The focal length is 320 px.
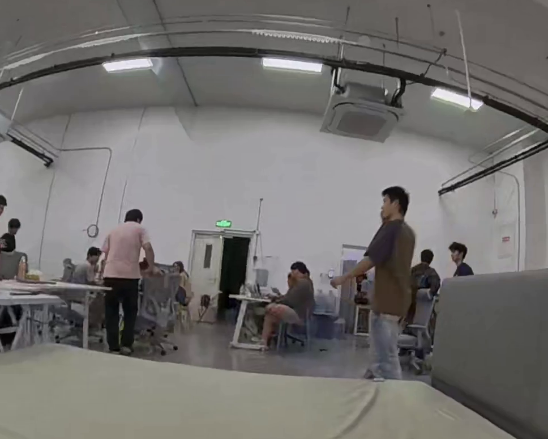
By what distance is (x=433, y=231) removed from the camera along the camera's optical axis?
733.6cm

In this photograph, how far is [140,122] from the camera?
809.0 cm

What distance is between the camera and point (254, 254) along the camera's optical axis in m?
7.27

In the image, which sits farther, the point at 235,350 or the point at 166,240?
the point at 166,240

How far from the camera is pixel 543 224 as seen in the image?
6.03m

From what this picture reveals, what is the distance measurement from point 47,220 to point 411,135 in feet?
32.39

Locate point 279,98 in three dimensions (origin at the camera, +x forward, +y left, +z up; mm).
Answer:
(7591, -73, 2942)

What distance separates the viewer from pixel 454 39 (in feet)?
14.76

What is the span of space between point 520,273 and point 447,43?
5.49 meters

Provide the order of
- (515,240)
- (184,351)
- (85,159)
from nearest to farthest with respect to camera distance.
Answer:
(184,351), (515,240), (85,159)

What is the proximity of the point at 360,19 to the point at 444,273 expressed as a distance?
19.562 feet

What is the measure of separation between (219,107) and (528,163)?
797.7 centimetres

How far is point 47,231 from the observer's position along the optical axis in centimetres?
748.0

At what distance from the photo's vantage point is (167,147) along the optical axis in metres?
7.93

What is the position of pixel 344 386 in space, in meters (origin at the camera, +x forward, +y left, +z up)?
(1.172, -0.281, -0.680)

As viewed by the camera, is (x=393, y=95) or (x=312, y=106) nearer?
(x=393, y=95)

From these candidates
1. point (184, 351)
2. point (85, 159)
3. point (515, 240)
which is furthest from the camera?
point (85, 159)

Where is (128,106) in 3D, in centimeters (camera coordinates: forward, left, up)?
(814.4, 397.2, 319.5)

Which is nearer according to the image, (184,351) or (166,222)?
(184,351)

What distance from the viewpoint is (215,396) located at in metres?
0.96

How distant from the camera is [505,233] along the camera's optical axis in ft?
22.26

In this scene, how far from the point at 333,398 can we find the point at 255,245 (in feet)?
20.77

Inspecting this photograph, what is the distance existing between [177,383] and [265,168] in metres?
6.92
